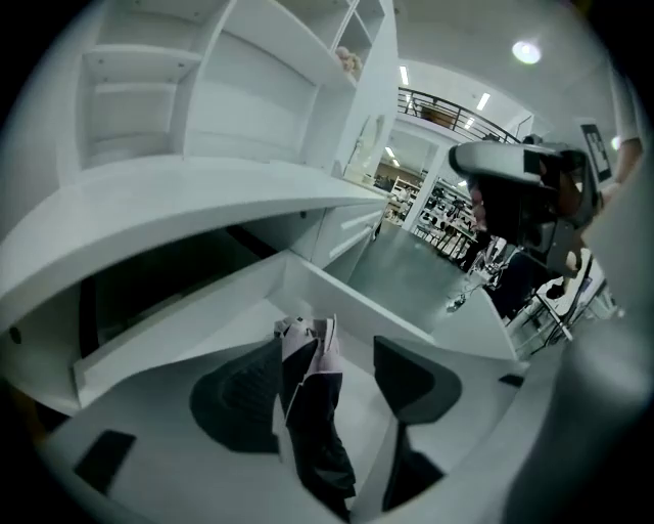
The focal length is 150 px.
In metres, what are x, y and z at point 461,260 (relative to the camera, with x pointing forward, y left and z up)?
(2.854, -3.037, 0.073)

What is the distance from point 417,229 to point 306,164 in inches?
144.98

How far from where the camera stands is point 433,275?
2.027 metres

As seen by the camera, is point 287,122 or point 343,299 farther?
point 287,122

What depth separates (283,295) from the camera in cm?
28.1

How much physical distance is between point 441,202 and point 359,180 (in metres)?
3.016

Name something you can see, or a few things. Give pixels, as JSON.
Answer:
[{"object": "umbrella", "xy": [312, 409]}]

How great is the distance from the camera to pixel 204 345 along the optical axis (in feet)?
0.535

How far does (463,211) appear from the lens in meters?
2.852

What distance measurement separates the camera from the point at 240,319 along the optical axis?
0.214 m

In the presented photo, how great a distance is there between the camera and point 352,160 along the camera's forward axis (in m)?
1.302

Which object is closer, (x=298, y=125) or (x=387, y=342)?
(x=387, y=342)

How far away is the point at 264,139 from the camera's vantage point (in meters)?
0.575

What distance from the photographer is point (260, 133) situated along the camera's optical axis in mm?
539

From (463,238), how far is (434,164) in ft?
6.000

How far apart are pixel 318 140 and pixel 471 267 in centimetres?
389.8

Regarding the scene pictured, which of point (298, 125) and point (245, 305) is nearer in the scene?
point (245, 305)

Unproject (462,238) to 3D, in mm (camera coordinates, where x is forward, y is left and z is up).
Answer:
(2912, -3158, 578)
